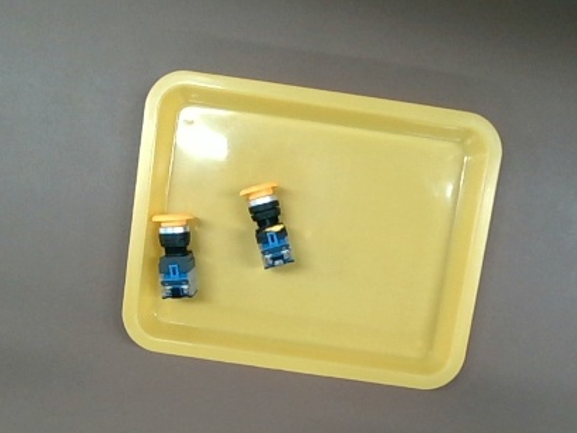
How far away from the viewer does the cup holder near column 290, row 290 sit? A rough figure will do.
I can't spot any cup holder.
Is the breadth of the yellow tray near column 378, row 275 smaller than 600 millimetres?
Yes
